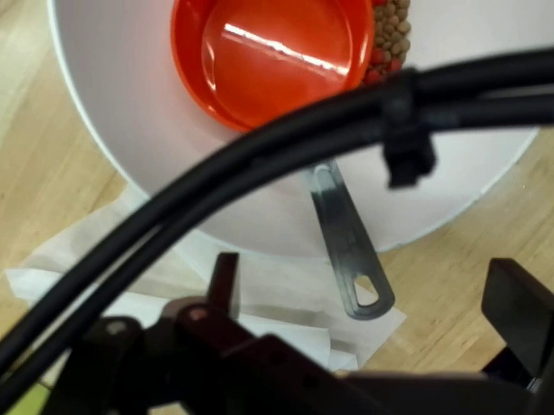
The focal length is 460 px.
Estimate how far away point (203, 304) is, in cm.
11.8
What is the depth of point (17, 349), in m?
0.099
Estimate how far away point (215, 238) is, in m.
0.176
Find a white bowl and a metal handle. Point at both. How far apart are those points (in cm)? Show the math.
White bowl: pixel (157, 135), depth: about 18.6 cm
Metal handle: pixel (348, 245), depth: about 17.6 cm
Offset in the image plane: about 8.8 cm
Depth offset = 18.6 - 17.6 = 1.0 cm
Distance = sqrt(offset in the image plane^2 + depth offset^2) = sqrt(8.8^2 + 1.0^2) = 8.9 cm
